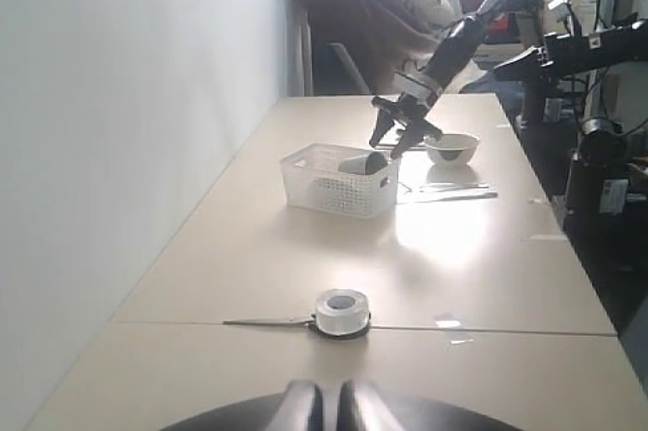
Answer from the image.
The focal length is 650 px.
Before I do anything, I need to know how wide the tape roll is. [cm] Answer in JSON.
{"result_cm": 6.6}
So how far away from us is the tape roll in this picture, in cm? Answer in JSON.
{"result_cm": 78.8}
